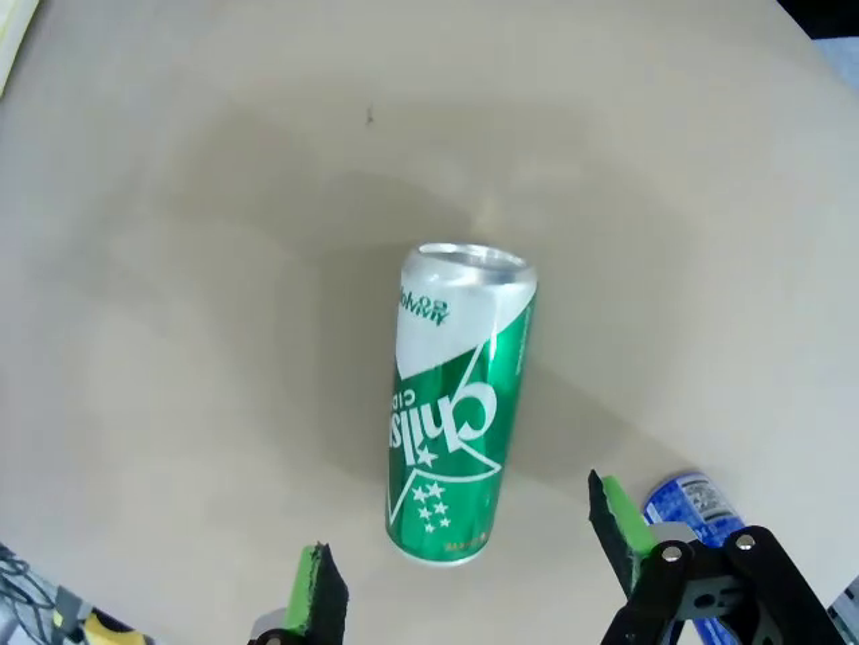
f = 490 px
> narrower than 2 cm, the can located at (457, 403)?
No
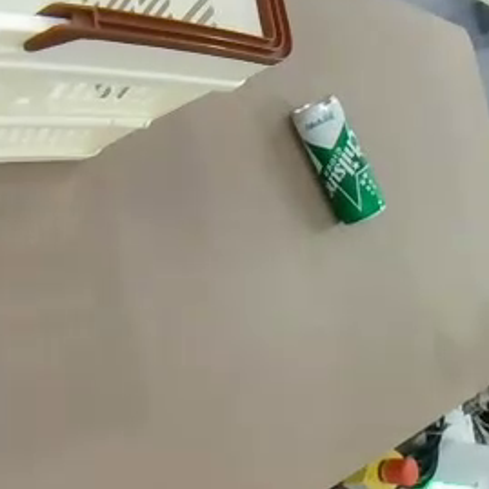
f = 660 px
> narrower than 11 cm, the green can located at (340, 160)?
Yes
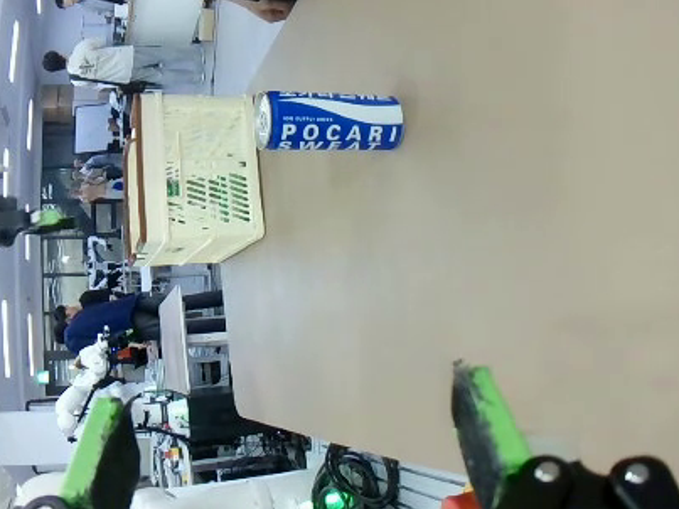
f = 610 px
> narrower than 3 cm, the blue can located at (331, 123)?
No
